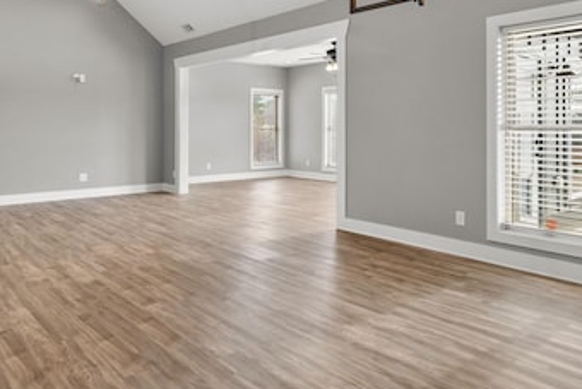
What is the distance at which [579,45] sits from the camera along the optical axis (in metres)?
4.14

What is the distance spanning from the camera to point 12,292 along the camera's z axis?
11.9ft

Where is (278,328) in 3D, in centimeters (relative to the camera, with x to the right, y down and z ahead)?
(-10, 80, 317)

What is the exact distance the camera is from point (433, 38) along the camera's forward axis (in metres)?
4.87

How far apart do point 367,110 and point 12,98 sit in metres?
5.42

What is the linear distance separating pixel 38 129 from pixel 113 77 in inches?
60.7

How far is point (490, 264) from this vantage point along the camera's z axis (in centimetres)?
473

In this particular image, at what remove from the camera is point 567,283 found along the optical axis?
14.1 ft

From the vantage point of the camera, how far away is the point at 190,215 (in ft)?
22.4

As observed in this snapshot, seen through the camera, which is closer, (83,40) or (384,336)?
(384,336)

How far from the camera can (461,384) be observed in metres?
2.58

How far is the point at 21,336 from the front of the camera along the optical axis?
2.89 m

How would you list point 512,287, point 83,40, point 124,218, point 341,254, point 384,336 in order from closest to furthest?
point 384,336, point 512,287, point 341,254, point 124,218, point 83,40

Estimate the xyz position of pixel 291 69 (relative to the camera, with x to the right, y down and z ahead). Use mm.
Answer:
(-12, -3090, 11897)

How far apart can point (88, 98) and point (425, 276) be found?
20.4 feet

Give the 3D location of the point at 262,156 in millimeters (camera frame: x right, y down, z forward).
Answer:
(-724, -948, 11906)

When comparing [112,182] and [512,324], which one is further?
[112,182]

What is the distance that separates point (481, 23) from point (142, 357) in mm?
3945

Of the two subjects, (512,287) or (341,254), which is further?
(341,254)

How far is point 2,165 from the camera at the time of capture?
7200 mm

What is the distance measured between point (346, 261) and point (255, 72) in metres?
7.56

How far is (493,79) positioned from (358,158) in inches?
67.1

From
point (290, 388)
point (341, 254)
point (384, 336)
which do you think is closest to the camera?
point (290, 388)
